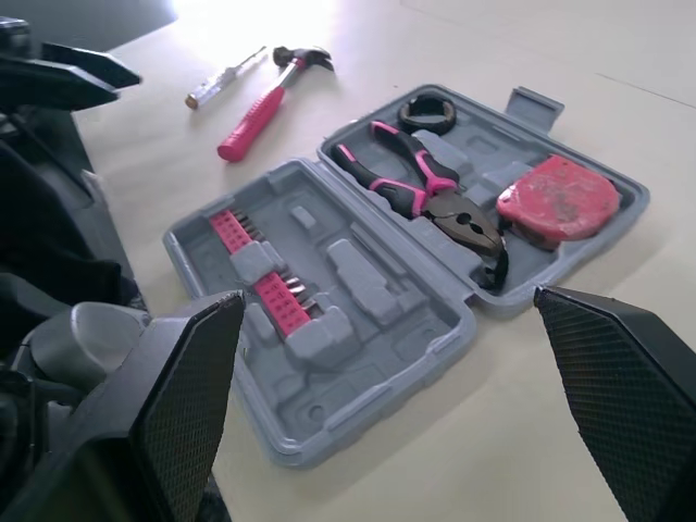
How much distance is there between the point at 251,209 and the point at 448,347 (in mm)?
184

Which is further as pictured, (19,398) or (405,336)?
(19,398)

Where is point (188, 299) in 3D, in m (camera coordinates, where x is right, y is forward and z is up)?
(-0.105, 0.285, -0.026)

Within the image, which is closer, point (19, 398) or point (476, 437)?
point (476, 437)

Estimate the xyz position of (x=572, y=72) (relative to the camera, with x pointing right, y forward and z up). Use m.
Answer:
(0.195, 0.368, 0.163)

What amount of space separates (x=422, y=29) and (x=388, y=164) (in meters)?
0.254

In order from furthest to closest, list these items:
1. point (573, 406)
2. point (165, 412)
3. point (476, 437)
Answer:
point (476, 437), point (573, 406), point (165, 412)

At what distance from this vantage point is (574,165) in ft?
0.856

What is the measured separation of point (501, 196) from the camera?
26.3 cm

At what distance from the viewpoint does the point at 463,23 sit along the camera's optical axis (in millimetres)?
469

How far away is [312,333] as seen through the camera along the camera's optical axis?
8.97 inches

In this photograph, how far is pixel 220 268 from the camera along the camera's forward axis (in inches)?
11.22

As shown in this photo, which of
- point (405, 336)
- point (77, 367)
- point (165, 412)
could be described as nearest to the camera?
point (165, 412)

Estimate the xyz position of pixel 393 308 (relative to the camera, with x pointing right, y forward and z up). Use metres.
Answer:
(0.025, 0.232, -0.026)

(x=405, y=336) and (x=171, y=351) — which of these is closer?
(x=171, y=351)

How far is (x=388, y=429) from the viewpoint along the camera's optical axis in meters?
0.205

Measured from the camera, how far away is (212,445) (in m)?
0.079

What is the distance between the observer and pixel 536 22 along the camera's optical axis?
1.436ft

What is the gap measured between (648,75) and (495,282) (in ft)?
0.835

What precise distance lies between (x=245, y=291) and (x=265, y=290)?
0.067 ft

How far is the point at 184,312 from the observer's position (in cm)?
8.1

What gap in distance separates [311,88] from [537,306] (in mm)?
394

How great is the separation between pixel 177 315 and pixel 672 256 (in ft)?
0.859
